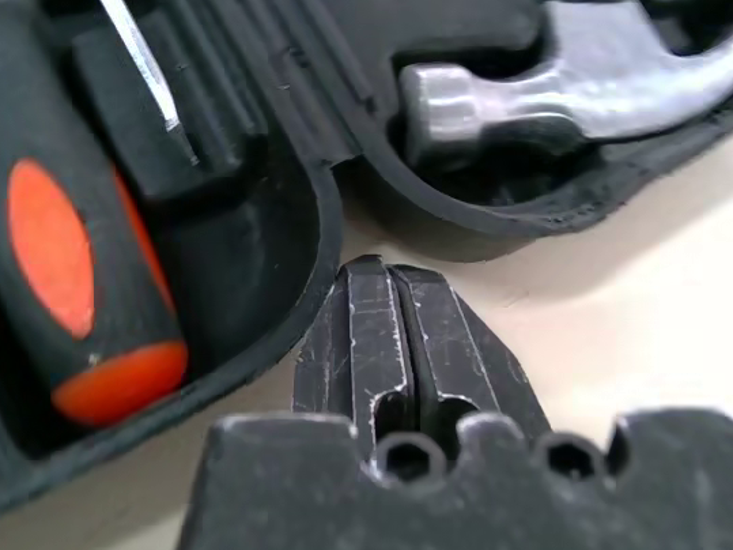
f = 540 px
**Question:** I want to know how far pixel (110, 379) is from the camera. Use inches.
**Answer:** 3.4 in

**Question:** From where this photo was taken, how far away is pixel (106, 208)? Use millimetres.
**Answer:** 94 mm

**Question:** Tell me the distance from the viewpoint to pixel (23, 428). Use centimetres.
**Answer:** 8.5 cm

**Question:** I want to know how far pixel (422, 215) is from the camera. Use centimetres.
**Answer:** 10.9 cm

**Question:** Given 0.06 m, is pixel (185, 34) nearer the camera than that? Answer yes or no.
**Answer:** no

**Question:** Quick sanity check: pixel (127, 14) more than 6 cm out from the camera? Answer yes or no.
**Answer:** yes

